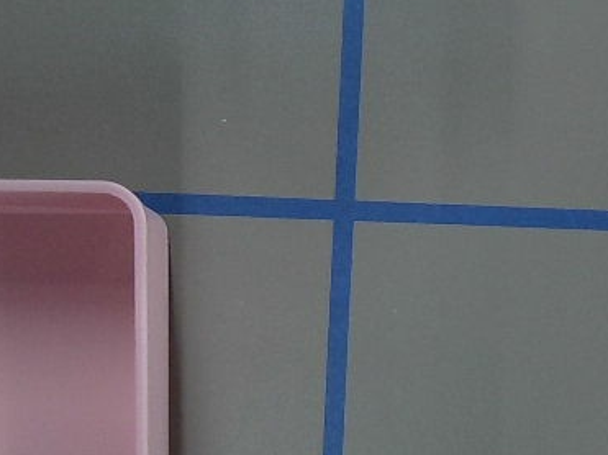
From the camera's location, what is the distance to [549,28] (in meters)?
0.374

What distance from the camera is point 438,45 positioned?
0.373 metres

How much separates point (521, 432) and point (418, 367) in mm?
63

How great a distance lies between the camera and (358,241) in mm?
375

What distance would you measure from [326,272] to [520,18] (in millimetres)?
157

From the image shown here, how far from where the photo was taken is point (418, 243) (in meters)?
0.375

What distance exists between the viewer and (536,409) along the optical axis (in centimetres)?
37.8

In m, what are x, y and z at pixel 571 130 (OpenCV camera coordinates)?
(0.133, -0.049, 0.375)

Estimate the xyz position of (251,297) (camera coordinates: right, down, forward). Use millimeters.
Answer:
(-26, 35, 375)

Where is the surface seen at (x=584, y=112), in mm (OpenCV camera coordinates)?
(139, -57, 375)

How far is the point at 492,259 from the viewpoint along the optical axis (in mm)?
376

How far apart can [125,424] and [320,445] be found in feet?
0.318

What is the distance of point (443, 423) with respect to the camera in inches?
14.86

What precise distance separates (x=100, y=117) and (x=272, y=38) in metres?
0.091

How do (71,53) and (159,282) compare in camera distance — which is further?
(71,53)

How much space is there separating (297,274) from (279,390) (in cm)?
5.9

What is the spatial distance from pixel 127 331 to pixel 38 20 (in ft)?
0.508

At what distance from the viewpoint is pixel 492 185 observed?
1.231 ft

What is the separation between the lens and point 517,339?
1.237 ft
